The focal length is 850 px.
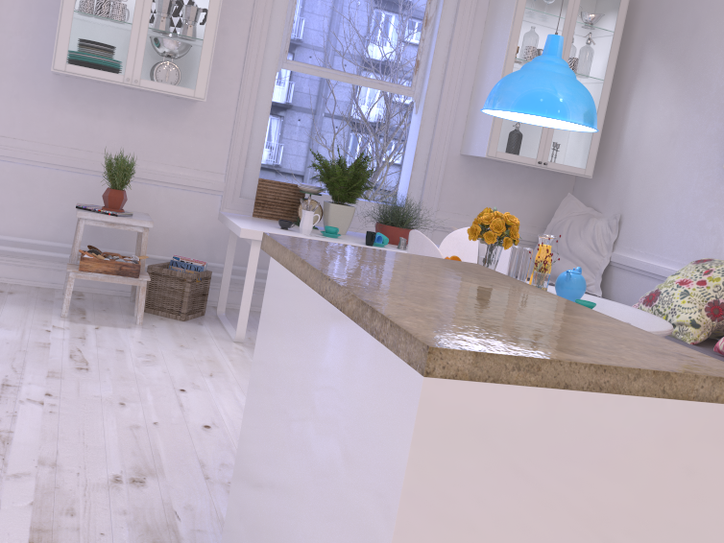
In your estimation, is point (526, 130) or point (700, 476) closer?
point (700, 476)

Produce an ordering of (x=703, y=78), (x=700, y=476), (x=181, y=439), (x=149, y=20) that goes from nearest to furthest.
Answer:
(x=700, y=476)
(x=181, y=439)
(x=149, y=20)
(x=703, y=78)

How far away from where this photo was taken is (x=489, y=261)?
3870mm

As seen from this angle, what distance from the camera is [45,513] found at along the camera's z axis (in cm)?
233

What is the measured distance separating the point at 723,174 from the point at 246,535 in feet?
12.2

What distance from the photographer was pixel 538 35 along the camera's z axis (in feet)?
17.7

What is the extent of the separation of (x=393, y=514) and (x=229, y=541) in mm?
1070

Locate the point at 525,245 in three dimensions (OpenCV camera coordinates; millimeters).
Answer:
(1178, -190, 6087)

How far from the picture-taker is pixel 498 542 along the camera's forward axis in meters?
1.31

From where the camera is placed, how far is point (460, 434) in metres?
1.25

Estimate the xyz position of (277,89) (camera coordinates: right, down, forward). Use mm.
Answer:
(-855, -1856, 8668)

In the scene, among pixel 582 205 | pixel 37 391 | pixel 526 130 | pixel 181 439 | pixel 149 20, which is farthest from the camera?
pixel 582 205

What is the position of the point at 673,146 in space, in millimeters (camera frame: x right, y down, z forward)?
(1914, -770, 5149)

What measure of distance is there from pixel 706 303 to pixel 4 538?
3350 mm

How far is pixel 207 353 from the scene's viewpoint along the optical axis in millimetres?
4250

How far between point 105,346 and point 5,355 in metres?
0.50

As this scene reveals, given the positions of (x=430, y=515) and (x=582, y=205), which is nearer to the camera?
(x=430, y=515)

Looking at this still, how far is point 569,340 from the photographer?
1.48 m

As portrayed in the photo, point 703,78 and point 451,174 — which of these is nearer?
point 703,78

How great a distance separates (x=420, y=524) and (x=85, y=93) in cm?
434

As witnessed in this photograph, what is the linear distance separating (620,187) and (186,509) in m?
4.02

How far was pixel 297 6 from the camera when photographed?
5424 millimetres

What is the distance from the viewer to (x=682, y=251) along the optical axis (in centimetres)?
496
